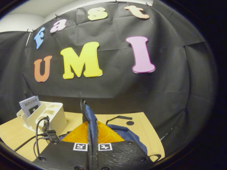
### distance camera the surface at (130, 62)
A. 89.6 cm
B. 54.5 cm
B. 54.5 cm

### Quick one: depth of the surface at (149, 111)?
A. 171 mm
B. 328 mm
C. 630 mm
C. 630 mm

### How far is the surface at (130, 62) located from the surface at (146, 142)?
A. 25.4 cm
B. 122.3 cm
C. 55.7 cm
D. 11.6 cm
C. 55.7 cm

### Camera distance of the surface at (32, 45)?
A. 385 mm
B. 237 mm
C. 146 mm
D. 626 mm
D. 626 mm

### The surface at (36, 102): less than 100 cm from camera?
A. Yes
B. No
A. Yes

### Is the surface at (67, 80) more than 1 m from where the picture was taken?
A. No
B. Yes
A. No

